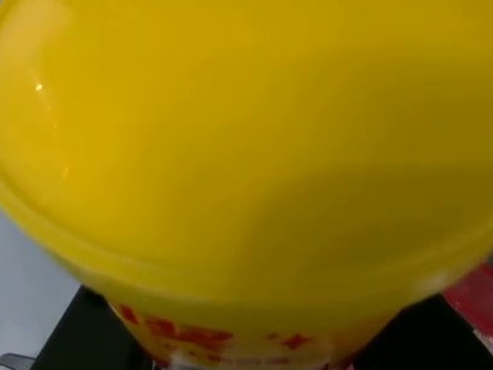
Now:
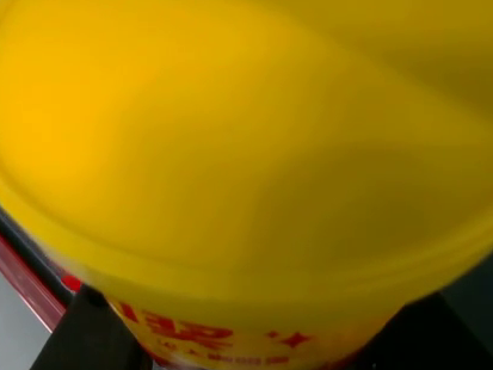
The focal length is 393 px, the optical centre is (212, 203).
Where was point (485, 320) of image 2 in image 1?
out of view
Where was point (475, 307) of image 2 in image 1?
out of view
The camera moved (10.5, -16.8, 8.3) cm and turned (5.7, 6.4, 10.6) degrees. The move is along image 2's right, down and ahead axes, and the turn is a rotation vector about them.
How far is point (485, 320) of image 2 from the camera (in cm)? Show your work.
Same point in image 1: out of view, so can't triangulate
Depth by eye: about 24.5 cm
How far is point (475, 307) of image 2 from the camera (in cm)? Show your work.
Same point in image 1: out of view, so can't triangulate
Depth by eye: about 25.0 cm
